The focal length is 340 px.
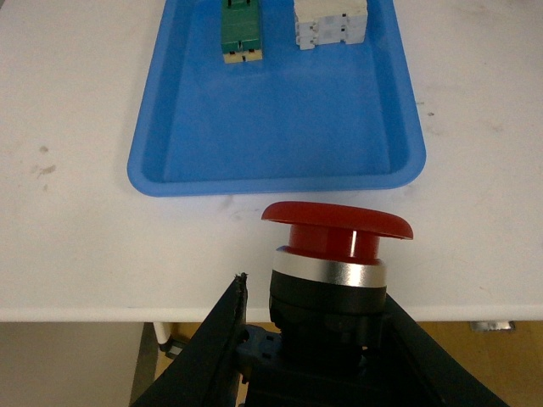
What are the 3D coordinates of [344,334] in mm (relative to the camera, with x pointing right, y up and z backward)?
(16, -28, -74)

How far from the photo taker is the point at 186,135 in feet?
1.17

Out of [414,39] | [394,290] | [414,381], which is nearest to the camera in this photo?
[414,381]

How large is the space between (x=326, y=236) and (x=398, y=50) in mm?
328

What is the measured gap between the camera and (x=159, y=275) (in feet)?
0.97

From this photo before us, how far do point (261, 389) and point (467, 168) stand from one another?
0.30 meters

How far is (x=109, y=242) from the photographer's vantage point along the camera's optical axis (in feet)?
1.03

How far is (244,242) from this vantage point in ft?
0.98

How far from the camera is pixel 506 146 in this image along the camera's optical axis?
1.025 feet

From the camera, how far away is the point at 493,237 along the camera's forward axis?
278mm

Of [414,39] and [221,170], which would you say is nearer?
[221,170]

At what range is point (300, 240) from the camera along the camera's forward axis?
84 mm

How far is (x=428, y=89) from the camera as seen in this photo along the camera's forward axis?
347 mm

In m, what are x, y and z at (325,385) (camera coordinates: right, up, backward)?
(0.011, -0.037, -0.071)

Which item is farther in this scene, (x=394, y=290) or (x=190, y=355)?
(x=394, y=290)

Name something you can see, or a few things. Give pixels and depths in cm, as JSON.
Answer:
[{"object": "blue tray", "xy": [272, 178], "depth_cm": 29.4}, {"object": "button", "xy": [335, 250], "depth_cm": 8.0}]

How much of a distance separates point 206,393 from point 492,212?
0.30 m

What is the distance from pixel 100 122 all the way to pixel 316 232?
0.37 meters
